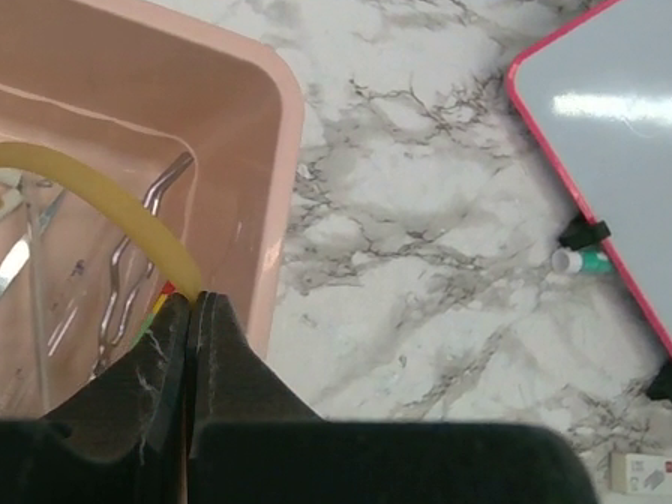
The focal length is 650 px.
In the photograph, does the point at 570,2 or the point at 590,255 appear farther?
the point at 570,2

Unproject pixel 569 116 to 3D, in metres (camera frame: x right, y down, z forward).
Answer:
(0.178, -0.106, 0.534)

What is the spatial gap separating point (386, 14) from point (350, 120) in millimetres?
98

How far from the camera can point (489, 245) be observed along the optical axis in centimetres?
53.1

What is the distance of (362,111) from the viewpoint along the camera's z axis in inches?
19.26

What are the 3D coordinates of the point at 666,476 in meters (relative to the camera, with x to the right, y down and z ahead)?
(0.258, 0.177, 0.568)

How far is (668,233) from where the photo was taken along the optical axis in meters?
0.547

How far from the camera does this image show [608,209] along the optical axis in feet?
1.803

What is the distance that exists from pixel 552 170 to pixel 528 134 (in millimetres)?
37

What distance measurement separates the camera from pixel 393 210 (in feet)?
1.611

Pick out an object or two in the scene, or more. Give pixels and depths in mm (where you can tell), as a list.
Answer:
- green marker (582, 260): 552 mm
- pink tub (270, 179): 284 mm
- amber rubber tube (86, 179)

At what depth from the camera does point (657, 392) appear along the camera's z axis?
0.583 metres

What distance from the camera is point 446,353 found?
0.497 meters

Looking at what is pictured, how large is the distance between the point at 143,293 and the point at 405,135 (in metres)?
0.237

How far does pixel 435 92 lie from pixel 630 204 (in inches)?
6.88

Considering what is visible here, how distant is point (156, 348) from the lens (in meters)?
0.102

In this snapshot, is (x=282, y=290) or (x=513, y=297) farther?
(x=513, y=297)

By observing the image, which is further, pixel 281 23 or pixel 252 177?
pixel 281 23
